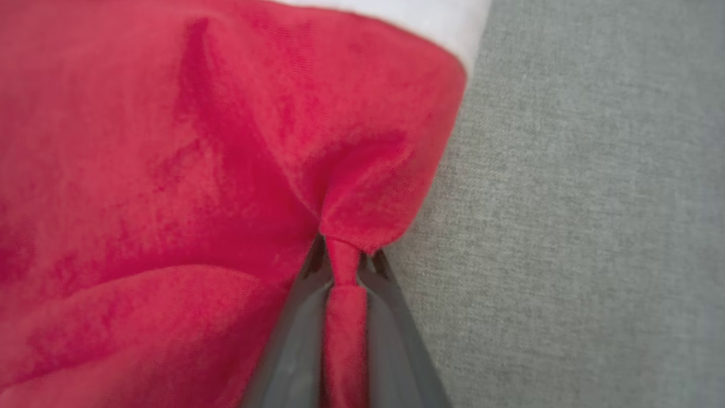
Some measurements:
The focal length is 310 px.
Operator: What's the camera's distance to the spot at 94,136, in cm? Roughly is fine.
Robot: 10
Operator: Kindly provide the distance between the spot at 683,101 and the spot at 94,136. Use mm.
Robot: 223
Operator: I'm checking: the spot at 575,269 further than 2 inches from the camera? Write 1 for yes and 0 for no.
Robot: 1
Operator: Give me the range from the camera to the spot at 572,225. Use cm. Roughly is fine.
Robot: 10
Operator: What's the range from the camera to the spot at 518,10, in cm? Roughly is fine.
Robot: 12
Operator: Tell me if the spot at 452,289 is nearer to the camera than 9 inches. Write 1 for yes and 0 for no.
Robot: 1
